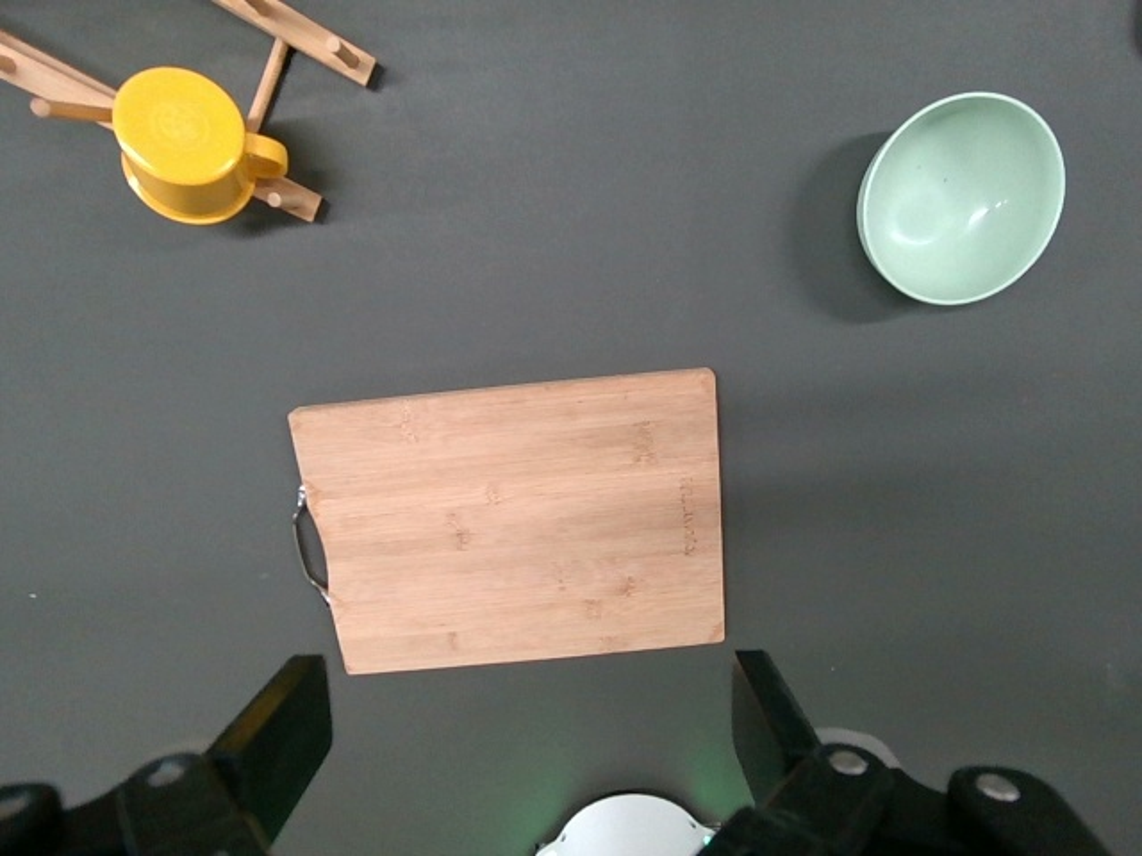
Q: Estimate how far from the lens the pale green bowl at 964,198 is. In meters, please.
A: About 0.492 meters.
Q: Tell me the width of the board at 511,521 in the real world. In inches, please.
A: About 12.8 inches.
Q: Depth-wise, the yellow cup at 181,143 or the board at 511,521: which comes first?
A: The yellow cup.
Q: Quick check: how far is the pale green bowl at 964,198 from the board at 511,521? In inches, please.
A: About 16.3 inches.
